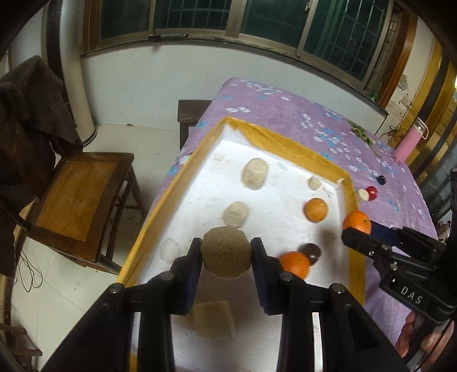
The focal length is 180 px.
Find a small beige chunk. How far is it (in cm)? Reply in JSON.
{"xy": [254, 173], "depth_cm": 20.5}
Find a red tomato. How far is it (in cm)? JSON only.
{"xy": [372, 190], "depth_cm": 25.9}
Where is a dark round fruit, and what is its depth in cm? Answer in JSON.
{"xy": [310, 249], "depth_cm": 17.0}
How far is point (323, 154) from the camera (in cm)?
33.0
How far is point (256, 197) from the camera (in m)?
0.219
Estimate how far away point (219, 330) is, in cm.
10.2
